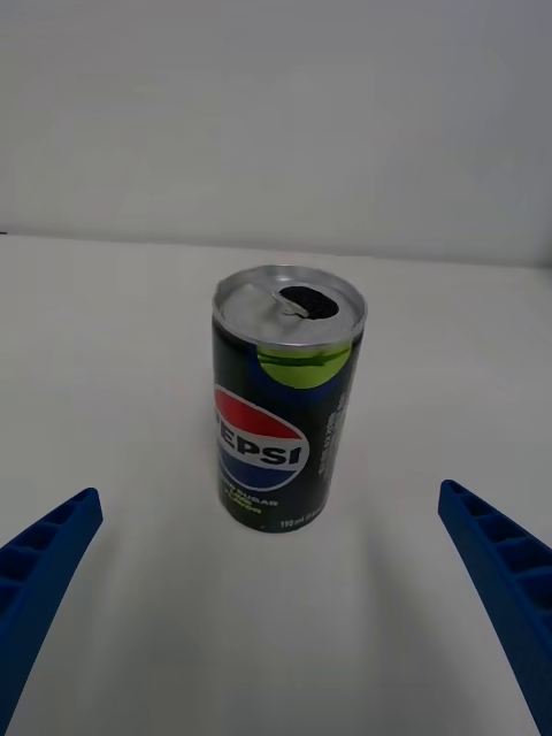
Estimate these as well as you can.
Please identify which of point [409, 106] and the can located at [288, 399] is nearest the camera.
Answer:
the can located at [288, 399]
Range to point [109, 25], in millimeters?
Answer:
about 329 millimetres
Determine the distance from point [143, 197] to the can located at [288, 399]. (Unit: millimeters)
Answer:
about 331 millimetres
